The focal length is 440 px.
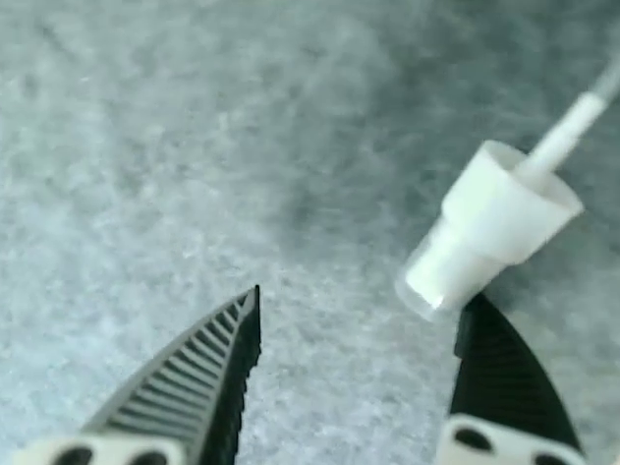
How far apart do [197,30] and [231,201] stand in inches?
1.88

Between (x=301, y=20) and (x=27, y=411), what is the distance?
0.216 metres

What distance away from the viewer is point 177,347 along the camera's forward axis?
10.1cm

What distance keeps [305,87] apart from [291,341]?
82 millimetres

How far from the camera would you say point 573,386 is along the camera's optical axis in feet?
0.413

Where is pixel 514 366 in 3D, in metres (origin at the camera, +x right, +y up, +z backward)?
(0.043, -0.028, -0.093)

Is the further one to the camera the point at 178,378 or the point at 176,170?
the point at 176,170

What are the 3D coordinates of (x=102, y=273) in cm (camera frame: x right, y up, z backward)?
(-7.6, -1.5, -16.3)

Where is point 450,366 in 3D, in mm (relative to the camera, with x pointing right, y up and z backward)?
(43, -41, -136)

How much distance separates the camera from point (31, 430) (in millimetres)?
215

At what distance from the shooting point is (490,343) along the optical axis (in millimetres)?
100

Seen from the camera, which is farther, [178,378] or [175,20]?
[175,20]

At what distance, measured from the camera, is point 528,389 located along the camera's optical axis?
8.7 centimetres

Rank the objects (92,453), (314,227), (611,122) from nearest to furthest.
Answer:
(92,453) → (611,122) → (314,227)

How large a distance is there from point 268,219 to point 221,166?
2.1 cm

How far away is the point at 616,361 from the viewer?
4.72 inches

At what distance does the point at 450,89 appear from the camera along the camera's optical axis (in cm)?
10.8

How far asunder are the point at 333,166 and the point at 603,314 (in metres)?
0.081

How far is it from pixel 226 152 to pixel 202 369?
64mm

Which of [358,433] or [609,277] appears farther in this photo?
[358,433]

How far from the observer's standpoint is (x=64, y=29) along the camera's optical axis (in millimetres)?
132

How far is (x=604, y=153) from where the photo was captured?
103 mm

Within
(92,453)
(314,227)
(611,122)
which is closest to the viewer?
(92,453)
